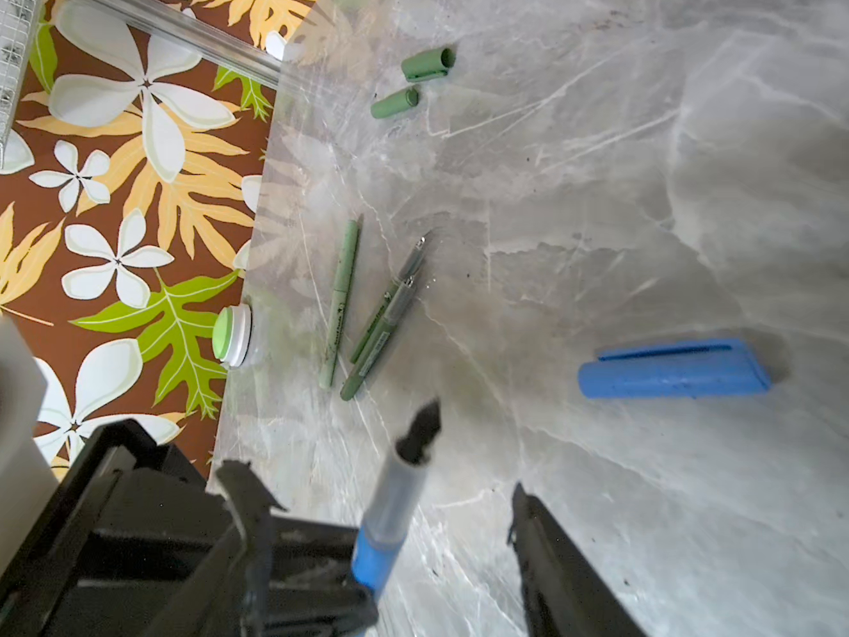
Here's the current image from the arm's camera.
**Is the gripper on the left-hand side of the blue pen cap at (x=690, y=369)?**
Yes

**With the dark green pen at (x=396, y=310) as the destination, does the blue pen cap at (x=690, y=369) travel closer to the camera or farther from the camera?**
Farther

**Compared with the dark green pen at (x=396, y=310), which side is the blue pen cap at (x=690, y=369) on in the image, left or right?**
Right

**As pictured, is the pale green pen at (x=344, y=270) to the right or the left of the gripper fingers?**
Left

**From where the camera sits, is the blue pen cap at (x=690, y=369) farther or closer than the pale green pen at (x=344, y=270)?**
Closer

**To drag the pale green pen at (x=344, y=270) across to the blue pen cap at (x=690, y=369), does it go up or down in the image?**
Down

